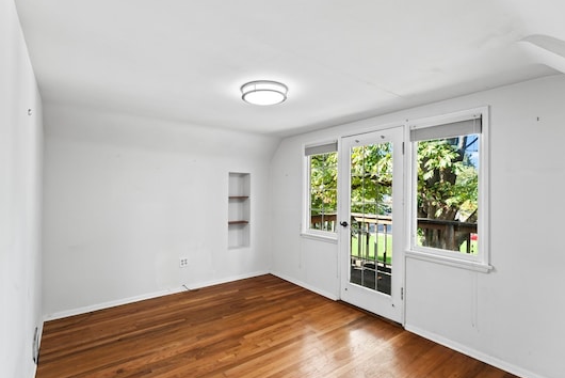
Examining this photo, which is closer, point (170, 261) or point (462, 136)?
point (462, 136)

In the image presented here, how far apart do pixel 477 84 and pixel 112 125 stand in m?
3.62

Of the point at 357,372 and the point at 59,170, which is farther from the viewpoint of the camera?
the point at 59,170

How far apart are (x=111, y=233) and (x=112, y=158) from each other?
92 cm

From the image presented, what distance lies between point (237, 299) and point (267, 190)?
1928mm

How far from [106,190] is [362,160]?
3162 millimetres

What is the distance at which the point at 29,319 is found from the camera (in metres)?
1.87

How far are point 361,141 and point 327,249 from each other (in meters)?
1.50

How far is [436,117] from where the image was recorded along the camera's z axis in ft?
9.70

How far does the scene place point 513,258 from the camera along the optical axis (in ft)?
8.11

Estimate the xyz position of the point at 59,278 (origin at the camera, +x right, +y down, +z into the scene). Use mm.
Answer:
(-2518, 1004, 3119)

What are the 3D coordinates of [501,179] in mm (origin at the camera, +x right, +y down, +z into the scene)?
(1804, -69, 2561)

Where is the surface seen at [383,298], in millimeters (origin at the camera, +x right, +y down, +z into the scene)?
(1127, 1241, 3357)

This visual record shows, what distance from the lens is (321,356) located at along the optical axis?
253 centimetres

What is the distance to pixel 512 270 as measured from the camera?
247 cm

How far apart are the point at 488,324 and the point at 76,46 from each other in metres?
3.69

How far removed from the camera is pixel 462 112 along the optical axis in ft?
9.12

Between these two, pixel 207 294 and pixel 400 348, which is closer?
pixel 400 348

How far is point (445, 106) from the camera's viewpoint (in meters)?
2.90

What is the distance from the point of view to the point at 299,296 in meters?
3.98

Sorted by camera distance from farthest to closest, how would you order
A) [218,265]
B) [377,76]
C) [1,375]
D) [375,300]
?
1. [218,265]
2. [375,300]
3. [377,76]
4. [1,375]

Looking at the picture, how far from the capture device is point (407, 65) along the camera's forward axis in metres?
2.13

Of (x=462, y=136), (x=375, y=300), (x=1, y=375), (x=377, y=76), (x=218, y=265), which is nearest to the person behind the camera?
(x=1, y=375)
